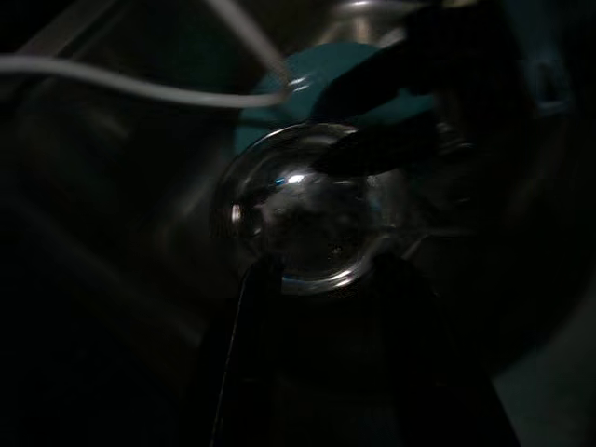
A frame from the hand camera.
Input: How far does the camera sit from the point at (209,139) in cm? Number only.
Output: 39.9
Input: Calculate the distance from the point at (192,272) to the point at (345,214). Report lengths in cm. Number only.
Output: 16.8
Input: Camera-to-point at (192,272) range in cm? Number only.
Output: 35.7
Input: What's the camera's distance to the point at (237,235) in cm? Number only.
Output: 26.8
Input: I need to know if the point at (227,354) is closer than 17cm to the camera. Answer yes or no.
Output: Yes.
Input: Report the depth value at the point at (273,140). Report lengths in cm. Number only.
Output: 28.3
